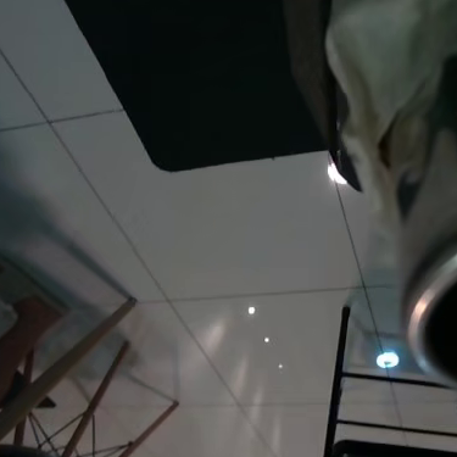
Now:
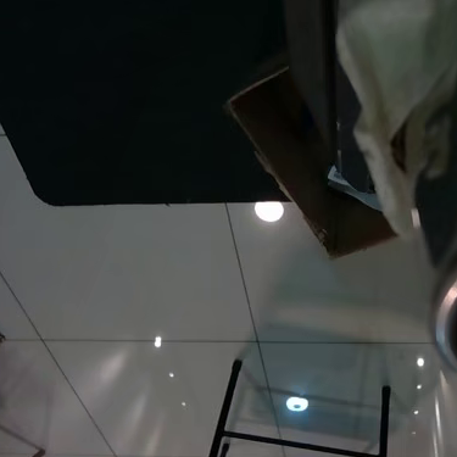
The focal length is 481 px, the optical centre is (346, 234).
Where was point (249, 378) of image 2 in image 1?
[357, 323]
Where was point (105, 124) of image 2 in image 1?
[211, 87]
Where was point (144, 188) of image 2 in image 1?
[250, 145]
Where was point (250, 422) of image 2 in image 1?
[360, 366]
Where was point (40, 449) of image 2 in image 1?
[175, 401]
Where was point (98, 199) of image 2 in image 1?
[208, 161]
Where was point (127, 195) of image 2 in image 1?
[235, 154]
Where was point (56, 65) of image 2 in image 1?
[165, 34]
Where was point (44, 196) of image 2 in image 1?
[161, 163]
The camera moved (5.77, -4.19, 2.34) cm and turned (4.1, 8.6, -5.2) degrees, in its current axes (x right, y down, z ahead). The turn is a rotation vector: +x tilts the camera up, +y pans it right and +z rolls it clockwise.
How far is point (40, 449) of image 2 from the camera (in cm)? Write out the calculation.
Match in image 1: (175, 401)
Lens distortion: too large to triangulate
Depth ≈ 132.7 cm
